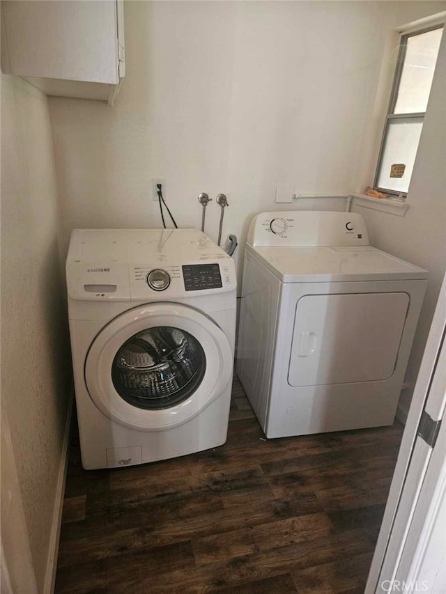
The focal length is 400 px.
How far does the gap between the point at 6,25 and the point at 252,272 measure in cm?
138

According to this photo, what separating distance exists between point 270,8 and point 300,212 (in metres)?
0.99

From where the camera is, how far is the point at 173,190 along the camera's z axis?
2121mm

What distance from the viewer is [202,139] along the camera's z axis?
2078 millimetres

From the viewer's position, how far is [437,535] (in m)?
0.75

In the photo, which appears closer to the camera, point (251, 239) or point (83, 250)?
point (83, 250)

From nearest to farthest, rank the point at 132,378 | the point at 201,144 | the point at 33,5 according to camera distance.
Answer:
1. the point at 33,5
2. the point at 132,378
3. the point at 201,144

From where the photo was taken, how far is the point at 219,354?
1612 millimetres

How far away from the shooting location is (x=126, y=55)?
1.86 metres

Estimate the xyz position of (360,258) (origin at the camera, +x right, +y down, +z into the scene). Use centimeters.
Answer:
(67, -19, 196)

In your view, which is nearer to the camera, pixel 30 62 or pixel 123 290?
pixel 30 62

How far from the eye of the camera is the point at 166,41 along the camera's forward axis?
6.16ft

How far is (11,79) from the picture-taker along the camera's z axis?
44.4 inches

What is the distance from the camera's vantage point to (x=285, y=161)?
2232mm

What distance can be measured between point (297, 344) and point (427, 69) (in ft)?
5.00

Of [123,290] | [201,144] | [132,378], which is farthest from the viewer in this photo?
[201,144]

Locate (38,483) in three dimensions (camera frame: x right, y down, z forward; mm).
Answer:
(-538, 545, 1170)

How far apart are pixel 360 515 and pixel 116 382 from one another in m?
1.08

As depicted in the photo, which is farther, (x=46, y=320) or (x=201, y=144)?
(x=201, y=144)

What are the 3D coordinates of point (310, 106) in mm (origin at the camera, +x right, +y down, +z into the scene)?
(470, -1026, 2154)

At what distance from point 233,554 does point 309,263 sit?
3.91 ft

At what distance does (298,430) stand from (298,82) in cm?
178

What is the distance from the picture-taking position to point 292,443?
1.92 metres
